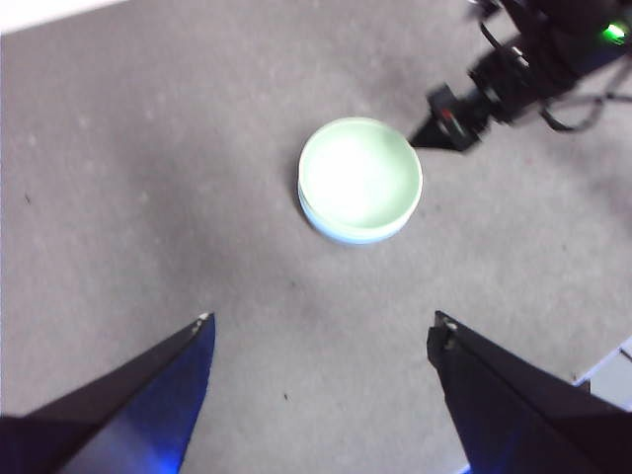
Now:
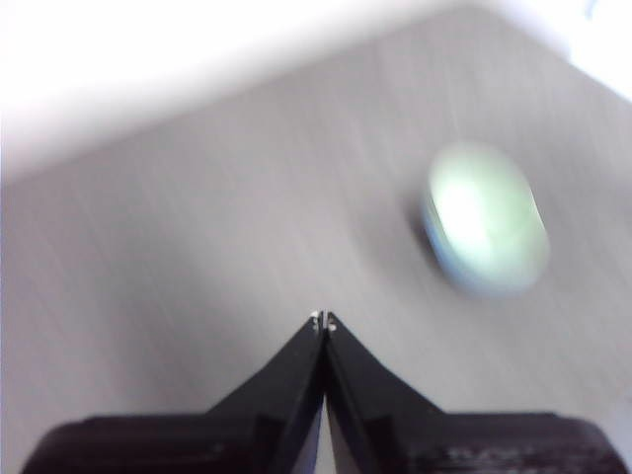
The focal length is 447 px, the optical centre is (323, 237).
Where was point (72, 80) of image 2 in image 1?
out of view
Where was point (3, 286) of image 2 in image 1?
out of view
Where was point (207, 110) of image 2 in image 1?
out of view
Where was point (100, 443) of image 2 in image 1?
on the gripper
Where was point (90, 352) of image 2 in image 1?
[63, 226]
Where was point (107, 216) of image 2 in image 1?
[81, 81]
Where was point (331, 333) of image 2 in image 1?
on the gripper
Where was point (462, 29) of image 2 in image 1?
out of view
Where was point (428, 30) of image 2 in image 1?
out of view
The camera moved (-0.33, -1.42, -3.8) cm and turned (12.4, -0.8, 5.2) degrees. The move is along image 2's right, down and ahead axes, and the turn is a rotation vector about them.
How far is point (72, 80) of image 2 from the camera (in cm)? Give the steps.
Match in image 1: out of view, so can't triangulate
Depth by eye ≈ 67.0 cm
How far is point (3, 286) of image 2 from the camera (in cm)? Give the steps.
Match in image 1: out of view, so can't triangulate
Depth by eye ≈ 60.4 cm
